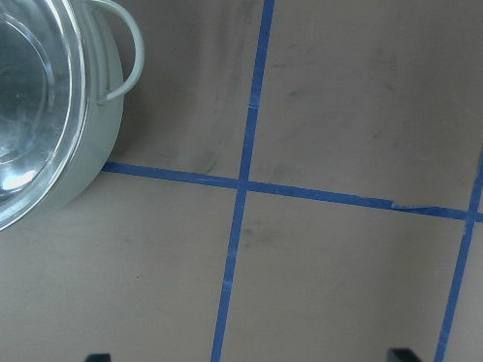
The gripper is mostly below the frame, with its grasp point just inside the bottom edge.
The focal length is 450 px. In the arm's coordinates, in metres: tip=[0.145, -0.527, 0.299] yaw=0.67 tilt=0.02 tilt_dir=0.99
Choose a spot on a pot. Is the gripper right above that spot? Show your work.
Pot: at (14, 87)
Spot straight below the gripper: (220, 227)
Gap right in the picture ≈ -0.179 m
Gap up in the picture ≈ 0.134 m
Picture right, in the arm's axes = (cos(yaw), sin(yaw)) = (cos(0.67), sin(0.67)) = (0.784, 0.621)
Picture up, in the arm's axes = (-sin(yaw), cos(yaw)) = (-0.621, 0.784)
Move = gap right × picture right + gap up × picture up = -0.179 × (0.784, 0.621) + 0.134 × (-0.621, 0.784) = (-0.224, -0.006) m
Target = tip + move = (0.145, -0.527) + (-0.224, -0.006) = (-0.079, -0.533) m
Length of the move = √((-0.224)² + (-0.006)²) = 0.224 m
Lined up (within 0.02 m)? 0.224 ≥ 0.02, so no
